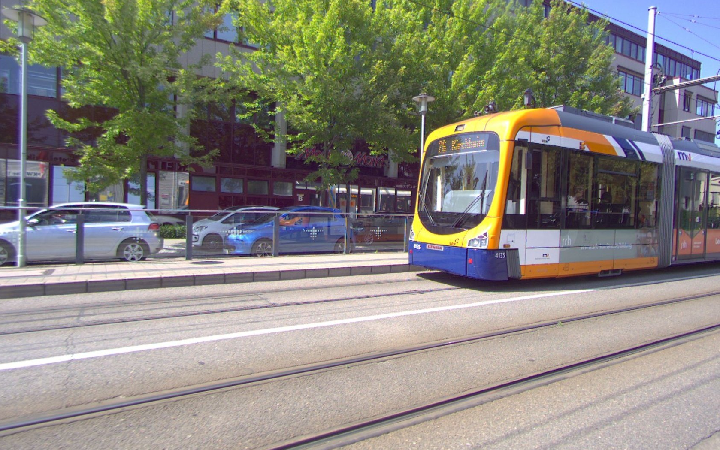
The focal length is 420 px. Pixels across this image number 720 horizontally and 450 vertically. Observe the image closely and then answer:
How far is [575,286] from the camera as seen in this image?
302 inches

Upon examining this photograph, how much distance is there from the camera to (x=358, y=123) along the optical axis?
16.0m

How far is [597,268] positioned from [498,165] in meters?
2.95

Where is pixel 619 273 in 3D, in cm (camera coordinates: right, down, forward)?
(553, 100, 923)

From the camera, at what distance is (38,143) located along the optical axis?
595 inches

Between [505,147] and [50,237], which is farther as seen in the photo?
[50,237]

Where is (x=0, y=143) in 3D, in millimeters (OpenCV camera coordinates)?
(-12758, -2761, 14520)

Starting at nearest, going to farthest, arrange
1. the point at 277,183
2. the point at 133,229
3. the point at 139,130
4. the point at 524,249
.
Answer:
1. the point at 524,249
2. the point at 133,229
3. the point at 139,130
4. the point at 277,183

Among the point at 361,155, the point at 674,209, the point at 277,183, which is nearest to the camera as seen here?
the point at 674,209

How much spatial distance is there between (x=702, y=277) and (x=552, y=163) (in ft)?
14.6

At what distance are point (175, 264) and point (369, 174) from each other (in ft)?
54.9

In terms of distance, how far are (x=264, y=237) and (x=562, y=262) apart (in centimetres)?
725

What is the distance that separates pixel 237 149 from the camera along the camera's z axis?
2208 centimetres

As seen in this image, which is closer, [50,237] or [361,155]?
[50,237]

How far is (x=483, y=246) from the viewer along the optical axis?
24.7 ft

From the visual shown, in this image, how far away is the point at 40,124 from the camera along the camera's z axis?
57.4 ft

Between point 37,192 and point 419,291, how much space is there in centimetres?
1550

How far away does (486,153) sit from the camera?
8.29 m

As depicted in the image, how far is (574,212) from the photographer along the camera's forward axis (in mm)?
8663

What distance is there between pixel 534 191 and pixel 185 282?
6.23m

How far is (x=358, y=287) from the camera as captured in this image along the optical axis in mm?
6871

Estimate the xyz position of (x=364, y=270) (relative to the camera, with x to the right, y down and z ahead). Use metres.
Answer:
(0.08, 0.87, 8.55)

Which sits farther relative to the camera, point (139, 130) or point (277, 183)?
point (277, 183)
